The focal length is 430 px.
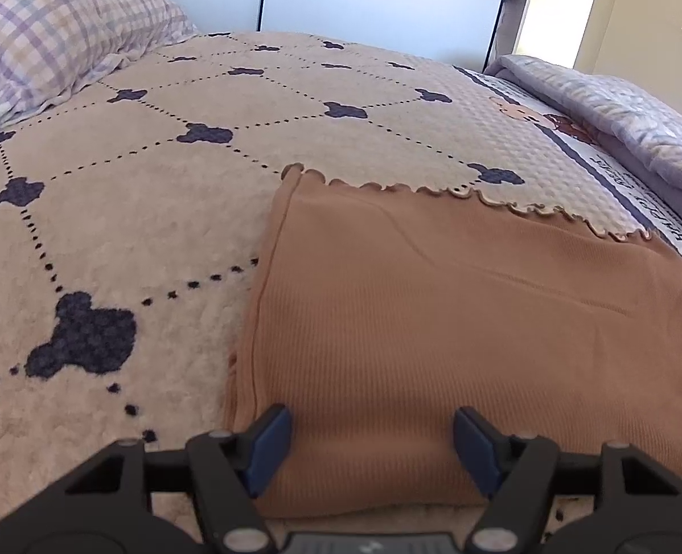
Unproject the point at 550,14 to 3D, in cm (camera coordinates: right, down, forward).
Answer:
(145.1, -194.3, 236.7)

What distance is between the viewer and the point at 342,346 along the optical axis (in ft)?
0.549

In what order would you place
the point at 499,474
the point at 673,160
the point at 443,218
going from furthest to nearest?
the point at 673,160
the point at 443,218
the point at 499,474

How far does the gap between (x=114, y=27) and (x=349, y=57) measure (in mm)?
517

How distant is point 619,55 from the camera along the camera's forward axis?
5.647ft

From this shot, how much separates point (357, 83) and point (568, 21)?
2.493 m

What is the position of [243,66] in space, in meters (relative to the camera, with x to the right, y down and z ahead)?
(-0.177, -0.379, 0.684)

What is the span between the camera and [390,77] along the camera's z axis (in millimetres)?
735

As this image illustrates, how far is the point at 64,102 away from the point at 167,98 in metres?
0.183

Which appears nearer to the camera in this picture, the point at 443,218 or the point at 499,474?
the point at 499,474

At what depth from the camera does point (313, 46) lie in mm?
935

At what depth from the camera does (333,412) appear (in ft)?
0.494

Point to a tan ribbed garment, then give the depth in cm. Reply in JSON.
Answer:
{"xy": [460, 324], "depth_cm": 19.0}

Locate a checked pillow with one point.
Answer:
[44,34]

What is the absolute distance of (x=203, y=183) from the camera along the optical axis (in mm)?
326

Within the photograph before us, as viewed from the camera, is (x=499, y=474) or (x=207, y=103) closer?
(x=499, y=474)

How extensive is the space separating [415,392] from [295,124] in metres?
0.393

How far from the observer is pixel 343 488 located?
0.131 meters

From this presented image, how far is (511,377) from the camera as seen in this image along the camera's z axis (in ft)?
0.546
